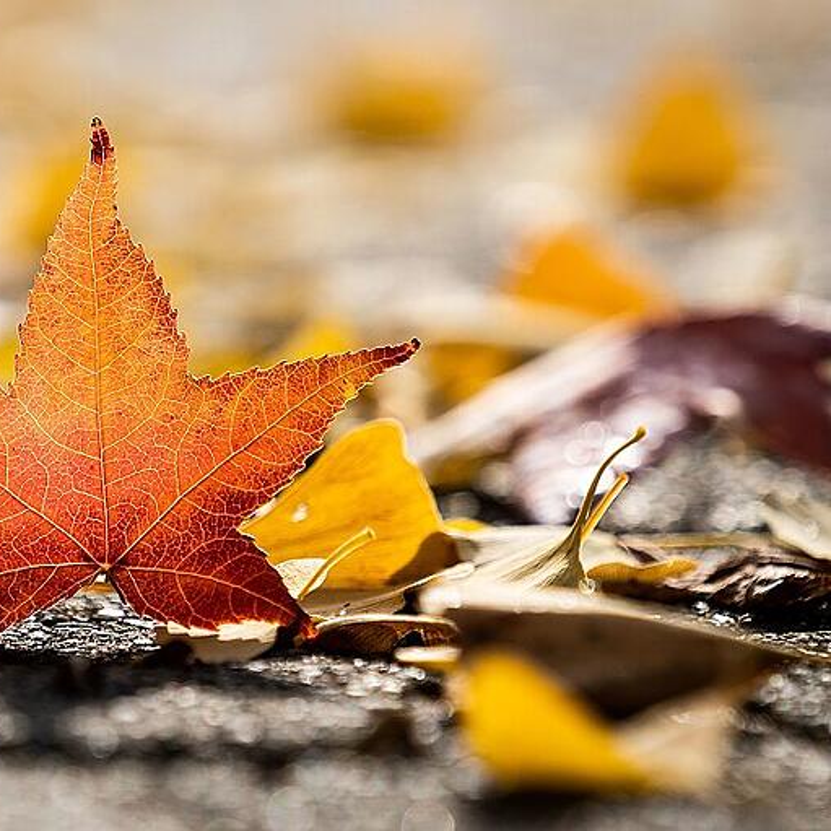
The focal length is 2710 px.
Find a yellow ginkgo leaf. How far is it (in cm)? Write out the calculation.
Location: (356, 506)
Edge pixels: (246, 524), (438, 511)
Size in the image = √((438 − 246)² + (524 − 511)²) = 192 px
Actual size ≈ 3.2 cm
Distance = focal length × actual size / size in the image = 2710 × 3.2 / 192 = 45.2 cm
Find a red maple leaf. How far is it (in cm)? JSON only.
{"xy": [88, 448], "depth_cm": 41.7}
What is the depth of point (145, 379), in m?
0.412
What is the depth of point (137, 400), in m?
0.413
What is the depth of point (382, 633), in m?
0.430
